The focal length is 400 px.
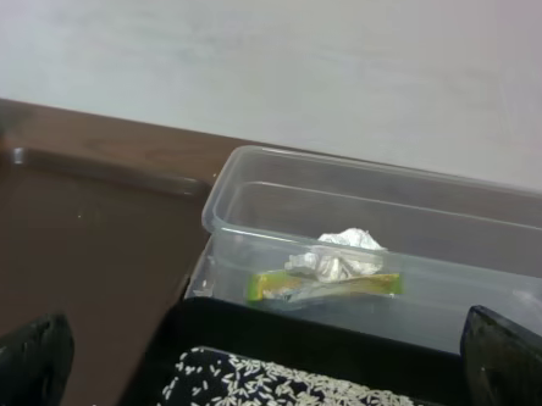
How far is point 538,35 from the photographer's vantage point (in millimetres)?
478

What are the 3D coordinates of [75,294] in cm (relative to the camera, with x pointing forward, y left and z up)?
(30.9, 15.6, -7.3)

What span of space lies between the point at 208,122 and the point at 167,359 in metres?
0.409

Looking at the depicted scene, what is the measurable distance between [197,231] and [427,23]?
37.7cm

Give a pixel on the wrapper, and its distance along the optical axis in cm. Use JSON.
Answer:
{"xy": [322, 288], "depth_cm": 29.8}

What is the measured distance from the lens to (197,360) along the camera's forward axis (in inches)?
10.38

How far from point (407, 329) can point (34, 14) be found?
634mm

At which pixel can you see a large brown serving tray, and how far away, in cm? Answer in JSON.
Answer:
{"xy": [18, 250], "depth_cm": 34.2}

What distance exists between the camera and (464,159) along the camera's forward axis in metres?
0.564

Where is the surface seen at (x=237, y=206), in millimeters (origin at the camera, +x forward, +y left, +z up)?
(320, 27, -3)

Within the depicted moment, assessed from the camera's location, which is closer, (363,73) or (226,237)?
(226,237)

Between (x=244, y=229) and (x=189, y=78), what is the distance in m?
0.380

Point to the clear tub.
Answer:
(421, 213)

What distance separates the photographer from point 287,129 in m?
0.583

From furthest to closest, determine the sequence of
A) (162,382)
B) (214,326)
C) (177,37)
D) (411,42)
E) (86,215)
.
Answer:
(177,37), (411,42), (86,215), (214,326), (162,382)

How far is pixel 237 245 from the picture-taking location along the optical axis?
272 millimetres

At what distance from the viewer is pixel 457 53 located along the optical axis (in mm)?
500

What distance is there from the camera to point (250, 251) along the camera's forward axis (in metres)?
0.279

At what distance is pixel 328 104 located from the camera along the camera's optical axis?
0.556 meters

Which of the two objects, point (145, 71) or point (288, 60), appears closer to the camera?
point (288, 60)
